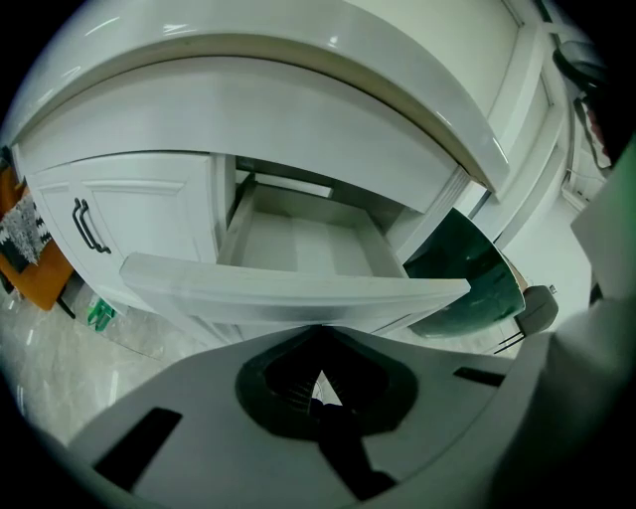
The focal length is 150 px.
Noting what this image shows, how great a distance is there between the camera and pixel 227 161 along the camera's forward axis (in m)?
0.141

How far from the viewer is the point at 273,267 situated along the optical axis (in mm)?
221

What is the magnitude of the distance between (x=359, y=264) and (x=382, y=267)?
44mm

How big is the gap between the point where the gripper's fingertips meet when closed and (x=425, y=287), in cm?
8.4

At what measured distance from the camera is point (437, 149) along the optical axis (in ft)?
0.439

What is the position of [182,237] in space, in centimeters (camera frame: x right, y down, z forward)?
(-20.0, -2.4, 17.2)

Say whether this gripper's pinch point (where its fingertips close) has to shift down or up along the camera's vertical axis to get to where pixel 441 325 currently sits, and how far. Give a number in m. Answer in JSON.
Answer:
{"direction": "down", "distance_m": 0.370}

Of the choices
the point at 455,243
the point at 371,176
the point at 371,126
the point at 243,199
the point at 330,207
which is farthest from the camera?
the point at 455,243

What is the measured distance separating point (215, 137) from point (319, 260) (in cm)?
22.2

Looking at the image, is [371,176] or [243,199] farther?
[243,199]

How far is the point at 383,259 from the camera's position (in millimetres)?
264

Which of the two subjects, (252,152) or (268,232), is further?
(268,232)

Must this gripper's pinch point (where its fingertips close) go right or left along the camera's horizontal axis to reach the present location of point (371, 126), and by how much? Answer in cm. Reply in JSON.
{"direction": "right", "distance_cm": 4.2}

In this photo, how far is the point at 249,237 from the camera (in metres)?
0.240

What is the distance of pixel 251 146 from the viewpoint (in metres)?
0.118

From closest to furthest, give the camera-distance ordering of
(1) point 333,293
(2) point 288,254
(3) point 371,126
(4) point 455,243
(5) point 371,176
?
(1) point 333,293, (3) point 371,126, (5) point 371,176, (2) point 288,254, (4) point 455,243

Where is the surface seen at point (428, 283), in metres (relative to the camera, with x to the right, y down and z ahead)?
(0.093, 0.026, 0.110)

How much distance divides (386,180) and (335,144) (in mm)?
76

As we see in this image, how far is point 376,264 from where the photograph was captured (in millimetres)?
278

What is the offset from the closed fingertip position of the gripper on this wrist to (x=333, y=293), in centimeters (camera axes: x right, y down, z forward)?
(0.0, -2.9, -2.2)

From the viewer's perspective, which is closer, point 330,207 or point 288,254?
point 288,254

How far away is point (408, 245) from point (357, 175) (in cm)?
17.2

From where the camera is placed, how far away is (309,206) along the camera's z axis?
0.301m

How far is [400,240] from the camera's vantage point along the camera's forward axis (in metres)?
0.257

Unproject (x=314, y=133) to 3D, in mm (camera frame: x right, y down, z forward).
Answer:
(-5, -113, 119)

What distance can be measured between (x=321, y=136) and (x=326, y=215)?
0.202 meters

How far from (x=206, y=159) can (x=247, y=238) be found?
13.9cm
